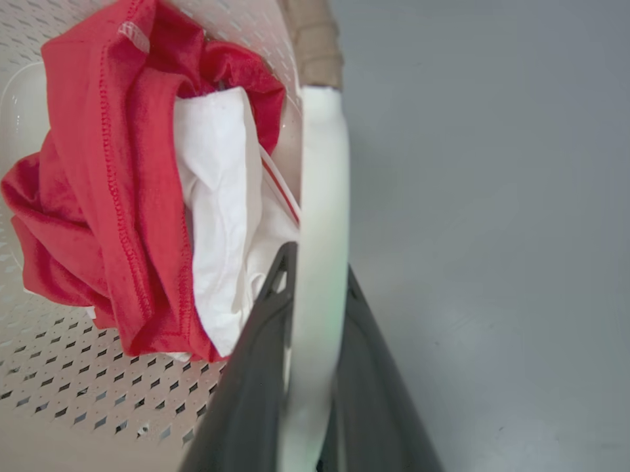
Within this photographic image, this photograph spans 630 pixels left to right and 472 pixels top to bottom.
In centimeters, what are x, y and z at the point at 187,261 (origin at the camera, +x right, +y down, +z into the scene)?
(-6.5, 1.3, 16.1)

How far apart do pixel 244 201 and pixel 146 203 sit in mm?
48

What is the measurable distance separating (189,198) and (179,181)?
1.2 centimetres

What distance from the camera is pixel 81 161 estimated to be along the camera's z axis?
0.487 feet

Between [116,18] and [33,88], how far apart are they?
168 mm

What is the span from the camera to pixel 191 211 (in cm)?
16.2

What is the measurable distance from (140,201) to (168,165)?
0.023 m

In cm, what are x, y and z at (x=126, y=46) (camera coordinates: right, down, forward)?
(-8.7, -8.7, 14.2)

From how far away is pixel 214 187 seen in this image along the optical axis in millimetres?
155

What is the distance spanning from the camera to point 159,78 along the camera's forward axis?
14.9 cm

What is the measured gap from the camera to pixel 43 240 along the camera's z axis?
186 mm

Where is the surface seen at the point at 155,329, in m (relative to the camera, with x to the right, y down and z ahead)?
(-0.087, 0.051, 0.172)

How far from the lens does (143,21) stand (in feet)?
0.493

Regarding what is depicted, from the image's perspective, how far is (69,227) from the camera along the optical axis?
0.179 m

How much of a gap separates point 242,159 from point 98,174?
0.215 feet

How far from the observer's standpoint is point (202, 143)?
15.4 cm

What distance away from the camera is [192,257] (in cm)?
16.3

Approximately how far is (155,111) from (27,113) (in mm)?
200
